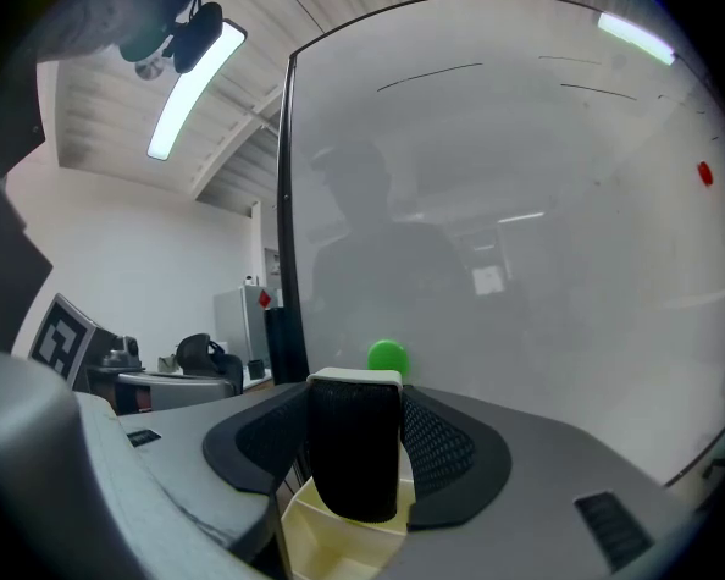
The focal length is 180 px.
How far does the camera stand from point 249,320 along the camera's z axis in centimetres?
183.0

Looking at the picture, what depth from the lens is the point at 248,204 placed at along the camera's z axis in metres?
2.73

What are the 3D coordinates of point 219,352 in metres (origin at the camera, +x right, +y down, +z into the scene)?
(-0.757, 0.329, 0.795)

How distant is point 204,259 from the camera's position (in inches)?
78.41

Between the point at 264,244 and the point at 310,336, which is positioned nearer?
the point at 310,336

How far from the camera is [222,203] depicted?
2335 mm

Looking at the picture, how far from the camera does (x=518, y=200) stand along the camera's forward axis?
11.2 cm

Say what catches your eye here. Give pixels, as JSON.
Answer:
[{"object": "cream whiteboard box", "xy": [335, 548]}, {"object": "eraser", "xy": [354, 451]}]

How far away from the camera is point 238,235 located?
2516 mm

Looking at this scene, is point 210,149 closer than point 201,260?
Yes

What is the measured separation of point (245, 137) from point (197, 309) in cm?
204.5

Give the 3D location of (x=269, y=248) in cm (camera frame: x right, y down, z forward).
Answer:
(-151.1, -68.0, 275.9)

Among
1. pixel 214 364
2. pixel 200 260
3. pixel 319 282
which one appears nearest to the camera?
pixel 319 282

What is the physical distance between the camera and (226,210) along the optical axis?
2.36m

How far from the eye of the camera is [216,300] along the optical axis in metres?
1.96

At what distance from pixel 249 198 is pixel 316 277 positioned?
3396 mm

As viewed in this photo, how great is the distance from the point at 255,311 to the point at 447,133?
2.25m

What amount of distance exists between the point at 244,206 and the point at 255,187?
513 mm
